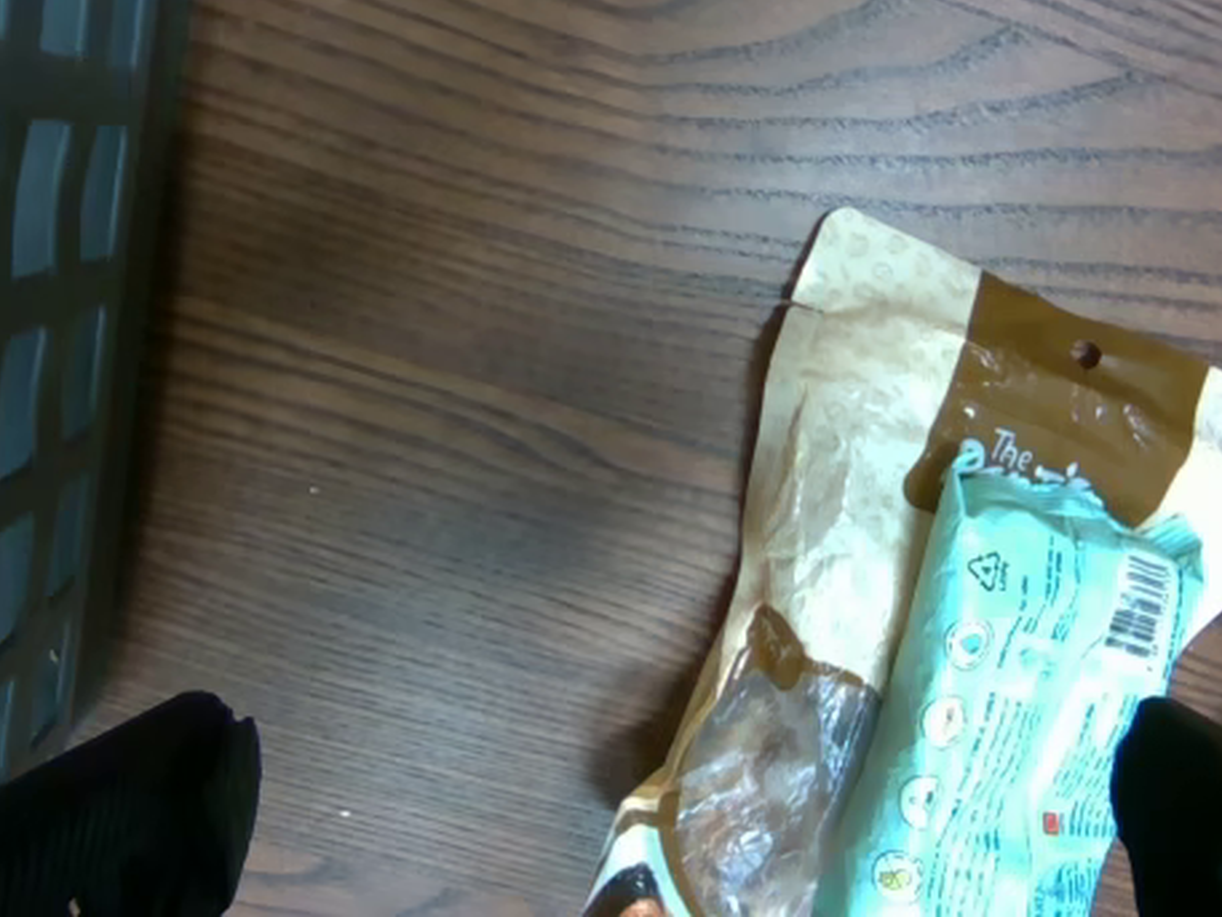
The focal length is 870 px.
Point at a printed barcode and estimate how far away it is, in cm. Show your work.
Location: (1148, 578)
Endpoints: (1129, 652), (1151, 562)
Span in pixels = √((1151 - 1129)² + (652 - 562)²) = 93 px
Actual span ≈ 2.3 cm
Depth = focal length × actual span / span in pixels = 870 × 2.3 / 93 = 21.5 cm
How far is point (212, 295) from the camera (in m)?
0.223
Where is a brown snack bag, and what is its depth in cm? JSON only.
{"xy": [934, 372], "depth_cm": 21.4}
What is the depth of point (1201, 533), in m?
0.231
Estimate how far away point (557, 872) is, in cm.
27.3
